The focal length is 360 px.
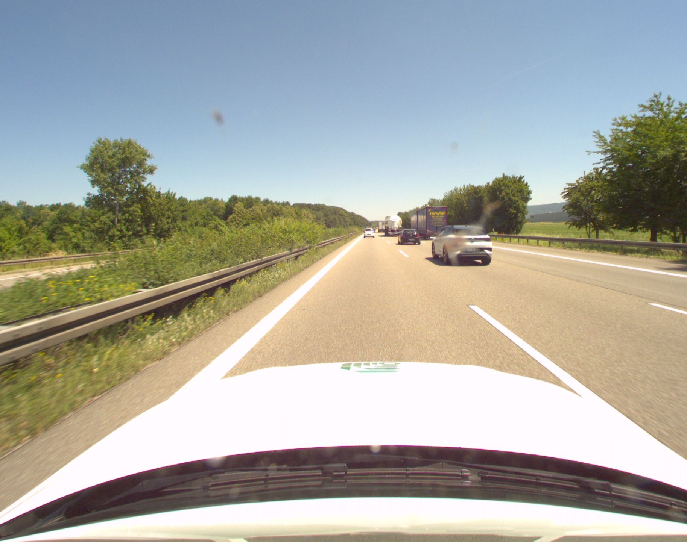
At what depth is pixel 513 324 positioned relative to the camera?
5672 mm

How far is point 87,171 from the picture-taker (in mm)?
36796

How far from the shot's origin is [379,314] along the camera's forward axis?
649 cm

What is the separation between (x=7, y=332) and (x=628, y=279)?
1263 centimetres

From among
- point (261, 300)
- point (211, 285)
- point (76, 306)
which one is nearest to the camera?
point (76, 306)

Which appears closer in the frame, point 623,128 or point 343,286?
point 343,286

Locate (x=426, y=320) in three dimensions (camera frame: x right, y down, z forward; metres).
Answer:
(1.34, 0.76, 5.93)

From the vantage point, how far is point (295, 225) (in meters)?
16.2

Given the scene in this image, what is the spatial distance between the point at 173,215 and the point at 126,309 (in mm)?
46567

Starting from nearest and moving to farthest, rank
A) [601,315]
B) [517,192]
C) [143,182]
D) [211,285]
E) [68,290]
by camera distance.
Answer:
[68,290]
[601,315]
[211,285]
[143,182]
[517,192]

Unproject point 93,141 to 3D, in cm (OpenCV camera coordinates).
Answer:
(-2389, -1235, 3526)

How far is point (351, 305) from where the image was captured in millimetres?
7284

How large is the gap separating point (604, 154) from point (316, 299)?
28575 millimetres

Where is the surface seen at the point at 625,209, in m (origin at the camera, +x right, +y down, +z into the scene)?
(19.31, -4.15, 23.52)

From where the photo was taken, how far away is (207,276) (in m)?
7.17

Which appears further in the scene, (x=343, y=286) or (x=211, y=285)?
(x=343, y=286)

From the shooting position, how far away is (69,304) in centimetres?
475

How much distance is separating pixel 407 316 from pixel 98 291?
455 centimetres

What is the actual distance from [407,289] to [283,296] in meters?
2.93

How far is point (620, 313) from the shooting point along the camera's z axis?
615 centimetres

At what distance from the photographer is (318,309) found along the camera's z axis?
7.15 metres

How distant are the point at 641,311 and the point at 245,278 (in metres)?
8.61

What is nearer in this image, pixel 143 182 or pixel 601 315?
pixel 601 315
